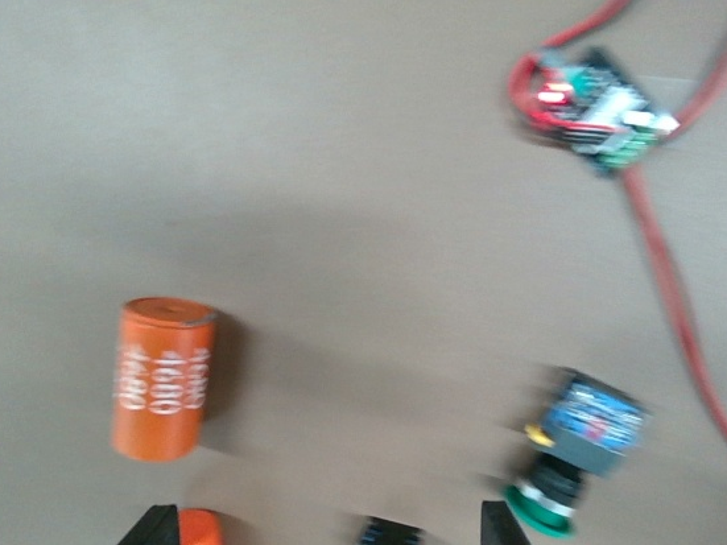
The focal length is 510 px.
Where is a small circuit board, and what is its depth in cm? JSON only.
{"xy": [618, 123], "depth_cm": 22.3}
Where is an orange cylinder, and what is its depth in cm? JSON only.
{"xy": [166, 342], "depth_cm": 25.6}
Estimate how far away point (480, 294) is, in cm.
26.2
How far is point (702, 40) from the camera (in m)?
0.222
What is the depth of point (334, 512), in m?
0.305
